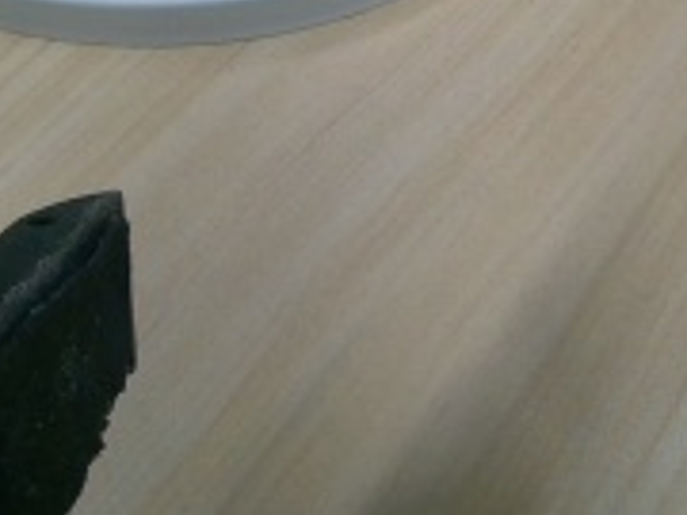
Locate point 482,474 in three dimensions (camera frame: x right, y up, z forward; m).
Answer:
(0.023, -0.035, 0.136)

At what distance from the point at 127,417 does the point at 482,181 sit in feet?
0.249

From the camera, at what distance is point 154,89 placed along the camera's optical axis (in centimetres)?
16.2

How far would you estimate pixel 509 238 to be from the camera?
0.153 meters

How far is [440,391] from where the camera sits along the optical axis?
0.464 ft

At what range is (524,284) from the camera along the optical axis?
0.489 feet

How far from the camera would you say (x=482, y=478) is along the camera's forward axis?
13.6 centimetres

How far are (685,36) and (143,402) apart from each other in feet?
0.438

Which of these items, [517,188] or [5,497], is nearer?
[5,497]

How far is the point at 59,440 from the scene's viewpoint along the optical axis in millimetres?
80

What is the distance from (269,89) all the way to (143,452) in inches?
2.83

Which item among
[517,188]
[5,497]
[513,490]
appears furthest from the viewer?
[517,188]

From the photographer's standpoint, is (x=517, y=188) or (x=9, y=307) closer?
(x=9, y=307)

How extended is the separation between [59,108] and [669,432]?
12.6 centimetres

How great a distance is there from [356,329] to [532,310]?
31 millimetres

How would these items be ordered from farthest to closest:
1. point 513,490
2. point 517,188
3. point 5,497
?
point 517,188 > point 513,490 > point 5,497

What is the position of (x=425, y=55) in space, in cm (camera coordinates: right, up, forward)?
(1.7, 4.2, 16.9)

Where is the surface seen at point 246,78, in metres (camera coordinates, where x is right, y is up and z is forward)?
(-0.019, 0.036, 0.164)

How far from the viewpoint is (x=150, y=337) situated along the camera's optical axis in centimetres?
14.3

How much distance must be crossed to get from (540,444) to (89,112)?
0.102 metres

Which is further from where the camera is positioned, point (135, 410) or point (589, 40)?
point (589, 40)

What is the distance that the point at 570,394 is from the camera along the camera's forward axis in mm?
142

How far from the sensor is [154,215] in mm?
152
